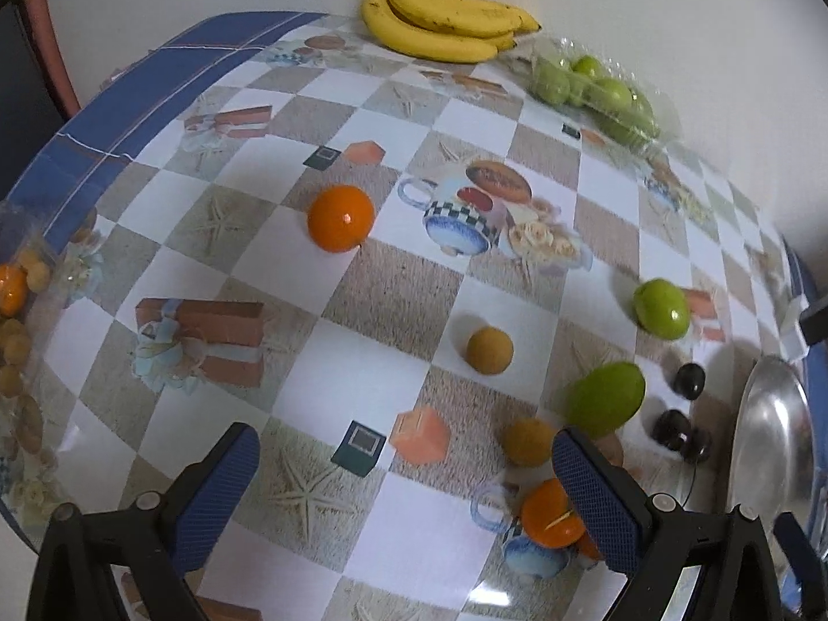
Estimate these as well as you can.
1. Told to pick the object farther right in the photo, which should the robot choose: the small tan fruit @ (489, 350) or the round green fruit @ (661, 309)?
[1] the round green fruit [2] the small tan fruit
[1] the round green fruit
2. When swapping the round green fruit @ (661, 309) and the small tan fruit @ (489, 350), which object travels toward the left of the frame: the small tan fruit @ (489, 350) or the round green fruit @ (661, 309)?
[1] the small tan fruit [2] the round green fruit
[2] the round green fruit
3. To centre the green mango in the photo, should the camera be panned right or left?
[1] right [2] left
[1] right
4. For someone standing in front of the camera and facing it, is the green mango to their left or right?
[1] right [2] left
[2] left
